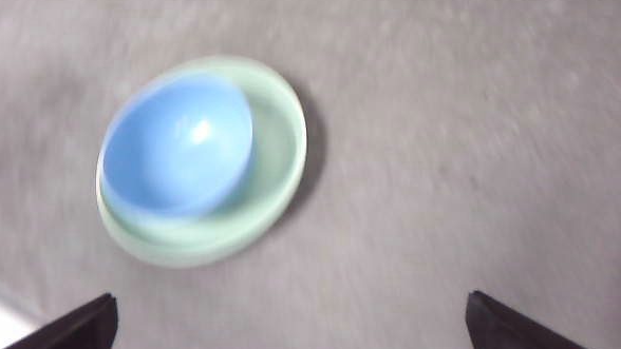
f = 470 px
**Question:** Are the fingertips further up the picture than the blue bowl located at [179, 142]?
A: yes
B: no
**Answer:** B

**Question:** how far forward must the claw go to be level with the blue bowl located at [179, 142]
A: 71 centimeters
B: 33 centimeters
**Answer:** B

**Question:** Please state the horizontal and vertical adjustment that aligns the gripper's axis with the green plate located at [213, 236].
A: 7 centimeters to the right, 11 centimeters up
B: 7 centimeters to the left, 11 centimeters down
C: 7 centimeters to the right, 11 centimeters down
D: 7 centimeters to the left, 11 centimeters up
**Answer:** B

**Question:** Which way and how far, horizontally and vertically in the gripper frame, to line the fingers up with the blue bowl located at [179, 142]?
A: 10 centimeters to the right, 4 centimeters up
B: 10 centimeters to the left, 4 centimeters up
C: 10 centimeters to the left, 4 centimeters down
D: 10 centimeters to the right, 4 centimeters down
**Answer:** C

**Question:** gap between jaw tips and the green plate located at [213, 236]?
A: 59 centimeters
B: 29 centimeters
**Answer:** B

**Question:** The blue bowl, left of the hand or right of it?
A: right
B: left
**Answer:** B

